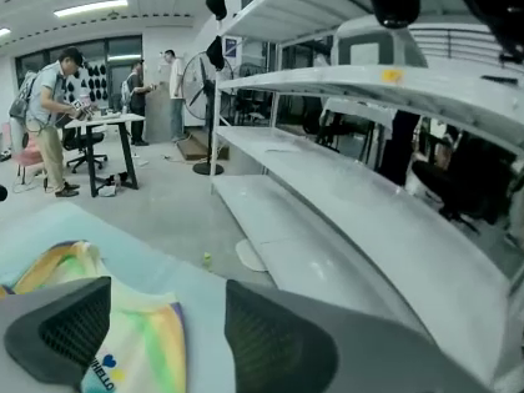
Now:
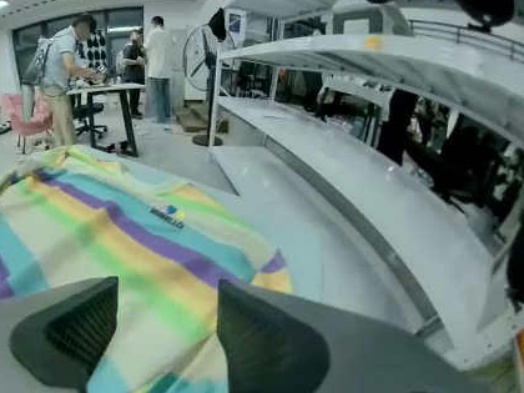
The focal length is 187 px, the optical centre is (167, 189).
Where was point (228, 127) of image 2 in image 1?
[229, 154]
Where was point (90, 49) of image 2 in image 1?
[91, 77]
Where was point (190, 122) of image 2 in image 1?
[190, 150]
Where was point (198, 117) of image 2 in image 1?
[199, 144]
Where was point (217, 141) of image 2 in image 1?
[218, 169]
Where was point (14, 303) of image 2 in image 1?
on the gripper
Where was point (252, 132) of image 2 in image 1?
[254, 159]
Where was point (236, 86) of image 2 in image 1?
[234, 111]
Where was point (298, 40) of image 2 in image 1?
[304, 71]
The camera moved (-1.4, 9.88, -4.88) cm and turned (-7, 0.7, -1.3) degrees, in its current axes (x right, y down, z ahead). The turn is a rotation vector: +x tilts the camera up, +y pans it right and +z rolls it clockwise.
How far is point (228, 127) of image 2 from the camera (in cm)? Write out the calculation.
Match in image 1: (229, 154)
Lens distortion: small
Without the rotation = (229, 154) rotated by (7, -0.7, 1.3) degrees = (229, 131)
Disparity in y = 131 - 127 = 4 px, too small to triangulate
Depth by eye ≈ 279.1 cm
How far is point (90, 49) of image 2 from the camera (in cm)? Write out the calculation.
Match in image 1: (91, 77)
Lens distortion: too large to triangulate
Depth by eye ≈ 381.8 cm
